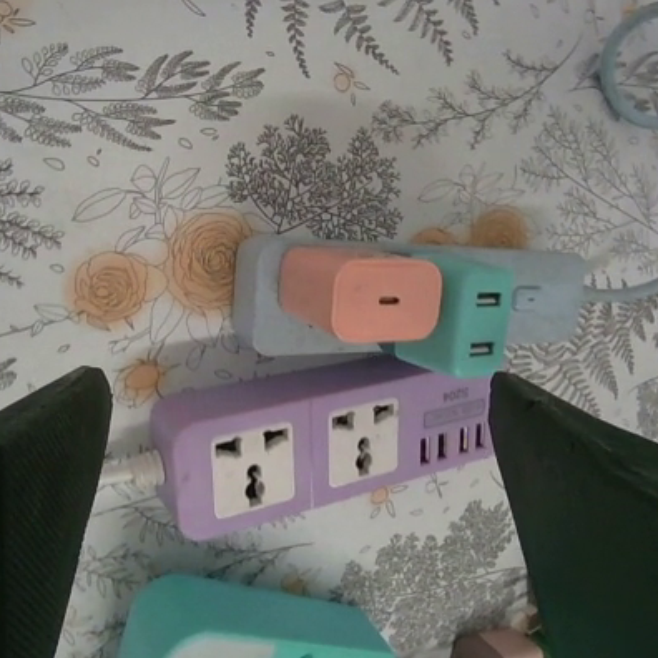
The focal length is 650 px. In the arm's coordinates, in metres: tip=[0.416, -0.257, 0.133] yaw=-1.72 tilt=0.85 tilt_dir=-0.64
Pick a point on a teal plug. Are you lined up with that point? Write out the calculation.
Teal plug: at (203, 638)
Where the gripper would land, going straight down: (158, 309)
Error right in the picture: about 0.001 m
Error up in the picture: about -0.114 m
Picture right, in the arm's axes = (cos(yaw), sin(yaw)) = (cos(-1.72), sin(-1.72)) = (-0.149, -0.989)
Picture up, in the arm's axes = (-sin(yaw), cos(yaw)) = (0.989, -0.149)
Move = error right * picture right + error up * picture up = 0.001 * (-0.149, -0.989) + (-0.114) * (0.989, -0.149) = (-0.113, 0.016) m
Goal = tip + move = (0.416, -0.257) + (-0.113, 0.016) = (0.303, -0.241) m
Length of the move = sqrt((-0.113)^2 + 0.016^2) = 0.114 m
Lined up (within 0.02 m)? 0.114 >= 0.02, so no
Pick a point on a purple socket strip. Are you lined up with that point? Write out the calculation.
Purple socket strip: at (288, 407)
Where the gripper would land, going straight down: (158, 309)
Error right in the picture: about 0.042 m
Error up in the picture: about -0.038 m
Picture right, in the arm's axes = (cos(yaw), sin(yaw)) = (cos(-1.72), sin(-1.72)) = (-0.149, -0.989)
Picture up, in the arm's axes = (-sin(yaw), cos(yaw)) = (0.989, -0.149)
Move = error right * picture right + error up * picture up = 0.042 * (-0.149, -0.989) + (-0.038) * (0.989, -0.149) = (-0.044, -0.036) m
Goal = tip + move = (0.416, -0.257) + (-0.044, -0.036) = (0.372, -0.293) m
Length of the move = sqrt((-0.044)^2 + (-0.036)^2) = 0.057 m
Lined up (within 0.02 m)? 0.057 >= 0.02, so no
